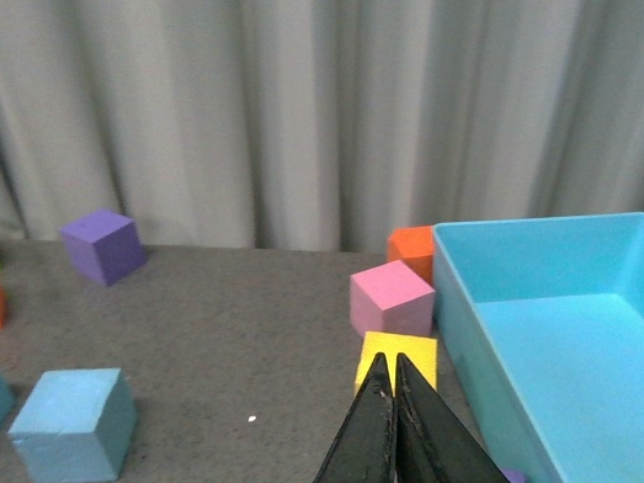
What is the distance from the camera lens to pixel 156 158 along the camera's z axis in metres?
0.587

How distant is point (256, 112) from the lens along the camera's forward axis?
1.908 feet

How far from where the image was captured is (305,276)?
58.1cm

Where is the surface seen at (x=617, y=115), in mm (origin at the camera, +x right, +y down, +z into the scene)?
(337, -144, 548)

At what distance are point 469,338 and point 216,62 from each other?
0.376 meters

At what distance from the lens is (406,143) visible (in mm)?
569

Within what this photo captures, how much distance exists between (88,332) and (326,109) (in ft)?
1.128

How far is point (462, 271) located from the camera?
503 mm

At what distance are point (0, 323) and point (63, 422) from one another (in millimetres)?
239

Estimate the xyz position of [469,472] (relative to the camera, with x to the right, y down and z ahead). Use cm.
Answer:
(2.0, 3.2, 6.6)

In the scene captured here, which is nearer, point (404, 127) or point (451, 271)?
point (451, 271)

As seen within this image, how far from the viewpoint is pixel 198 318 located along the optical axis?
0.520 m

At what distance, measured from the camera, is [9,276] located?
1.936 ft

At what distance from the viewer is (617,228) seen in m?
0.496

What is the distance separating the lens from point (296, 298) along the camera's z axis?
0.546 m

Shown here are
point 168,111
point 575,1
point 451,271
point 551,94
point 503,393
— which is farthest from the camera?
point 168,111

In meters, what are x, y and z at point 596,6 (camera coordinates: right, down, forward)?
(0.284, -0.243, 0.501)

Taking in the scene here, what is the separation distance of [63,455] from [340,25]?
46.3 cm

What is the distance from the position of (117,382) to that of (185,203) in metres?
0.284

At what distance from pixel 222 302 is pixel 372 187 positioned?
0.236 m

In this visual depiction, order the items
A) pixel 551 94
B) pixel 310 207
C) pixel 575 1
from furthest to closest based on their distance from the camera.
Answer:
pixel 310 207 > pixel 551 94 > pixel 575 1

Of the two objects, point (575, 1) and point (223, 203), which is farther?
point (223, 203)

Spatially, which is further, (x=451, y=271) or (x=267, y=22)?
(x=267, y=22)
